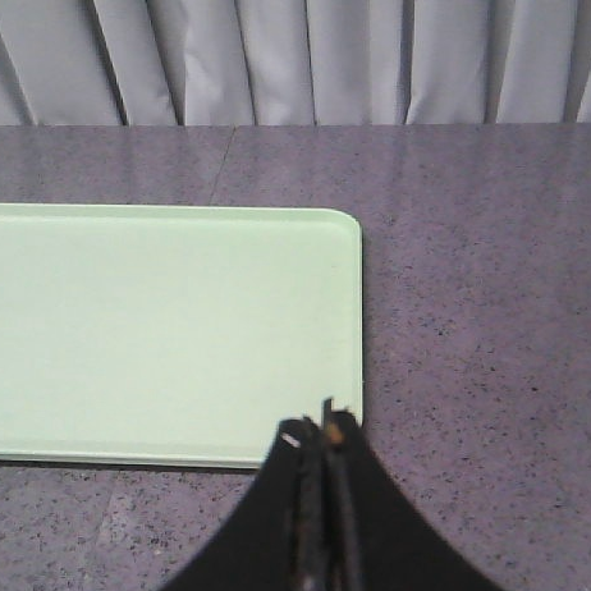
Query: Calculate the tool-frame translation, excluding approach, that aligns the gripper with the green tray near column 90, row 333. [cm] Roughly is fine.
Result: It's 15 cm to the left and 10 cm down.
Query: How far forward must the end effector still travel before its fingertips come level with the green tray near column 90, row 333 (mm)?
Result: 291 mm or so.
